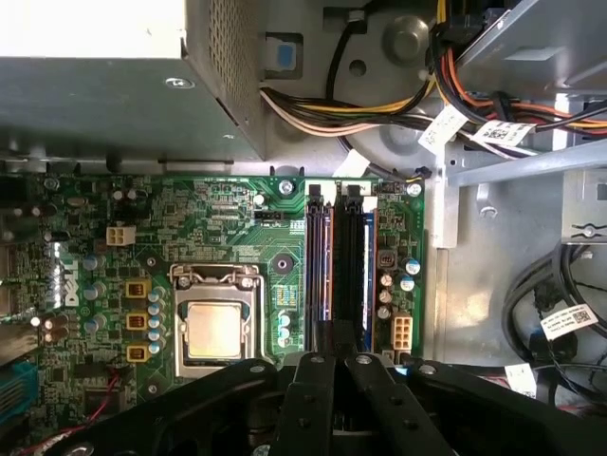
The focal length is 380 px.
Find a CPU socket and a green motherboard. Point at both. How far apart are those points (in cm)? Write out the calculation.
CPU socket: at (220, 298), depth ≈ 21.1 cm
Green motherboard: at (158, 280), depth ≈ 21.3 cm
Gap in the image plane ≈ 3.7 cm
Depth gap = 21.3 - 21.1 = 0.2 cm
Straight-line distance = sqrt(gap in the image plane^2 + depth gap^2) = sqrt(3.7^2 + 0.2^2) = 3.7 cm
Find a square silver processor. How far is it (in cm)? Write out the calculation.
Position in the image: (213, 336)
Edges: (213, 302), (213, 358)
Size in pixels = 358 - 302 = 56 px
Physical size ≈ 3.3 cm
Distance from the camera = focal length * physical size / size in pixels = 380 * 3.3 / 56 = 22.4 cm
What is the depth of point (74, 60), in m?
0.070
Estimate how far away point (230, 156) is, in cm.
19.9
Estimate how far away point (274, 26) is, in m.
0.215
